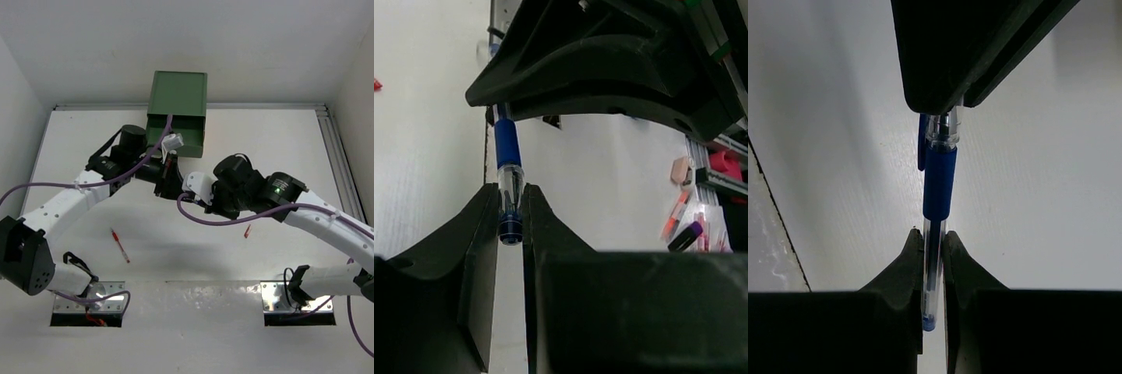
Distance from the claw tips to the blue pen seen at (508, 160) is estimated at 0.016m.
